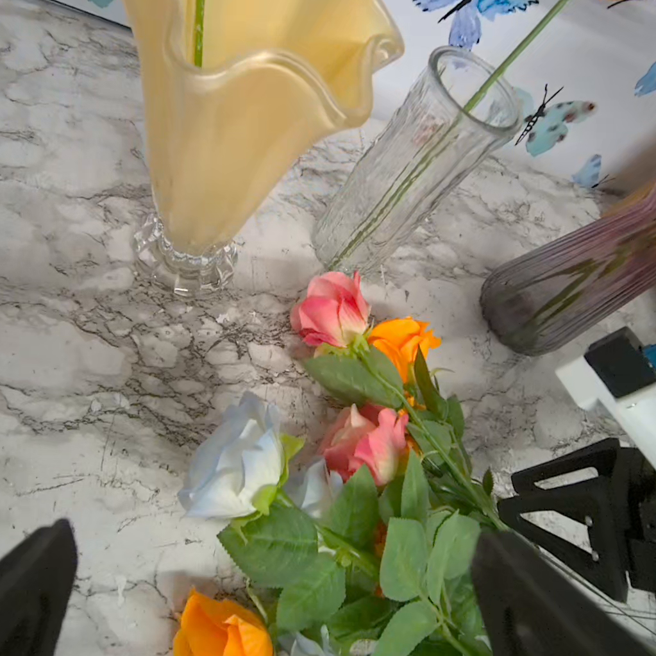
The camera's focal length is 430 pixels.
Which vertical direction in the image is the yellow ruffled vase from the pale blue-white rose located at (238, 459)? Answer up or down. up
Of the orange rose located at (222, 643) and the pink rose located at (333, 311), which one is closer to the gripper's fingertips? the orange rose
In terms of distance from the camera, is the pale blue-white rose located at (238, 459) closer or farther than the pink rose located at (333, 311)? closer
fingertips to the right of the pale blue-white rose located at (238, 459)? yes
